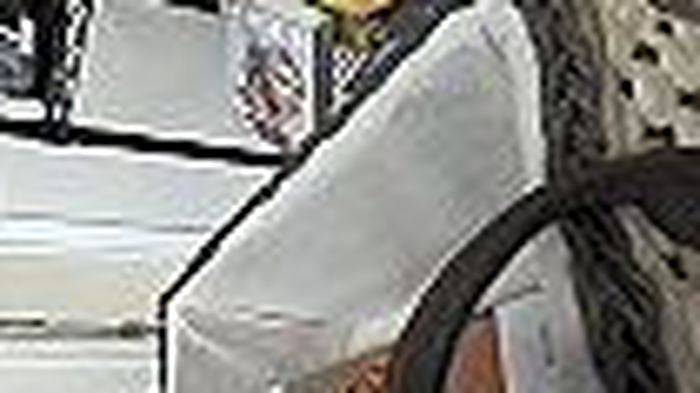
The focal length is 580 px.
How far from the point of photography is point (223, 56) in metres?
1.164

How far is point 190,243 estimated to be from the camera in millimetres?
1812

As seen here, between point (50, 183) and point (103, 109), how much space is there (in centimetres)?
33.7

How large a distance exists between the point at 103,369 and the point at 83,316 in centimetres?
27.4

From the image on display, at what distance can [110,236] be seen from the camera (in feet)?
5.530

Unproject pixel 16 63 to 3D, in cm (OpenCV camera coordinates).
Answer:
(-37.2, -14.9, 61.4)

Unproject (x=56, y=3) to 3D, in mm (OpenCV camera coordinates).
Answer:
(-288, -191, 545)

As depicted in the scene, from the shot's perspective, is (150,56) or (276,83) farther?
(150,56)

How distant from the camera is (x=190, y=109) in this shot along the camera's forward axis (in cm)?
130.3

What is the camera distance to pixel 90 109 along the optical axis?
1.237 m

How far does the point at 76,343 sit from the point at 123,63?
198.6cm

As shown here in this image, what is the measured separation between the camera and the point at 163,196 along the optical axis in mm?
1603

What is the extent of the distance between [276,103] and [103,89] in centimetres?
55.6

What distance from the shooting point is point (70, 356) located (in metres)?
2.630

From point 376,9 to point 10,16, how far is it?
1.340ft

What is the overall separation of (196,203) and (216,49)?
639mm

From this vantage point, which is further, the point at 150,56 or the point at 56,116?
the point at 150,56

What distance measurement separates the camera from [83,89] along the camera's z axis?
1183 mm

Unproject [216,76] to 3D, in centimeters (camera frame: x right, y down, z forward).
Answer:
(-28.3, -25.4, 121.1)

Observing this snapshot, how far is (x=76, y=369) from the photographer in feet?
8.580
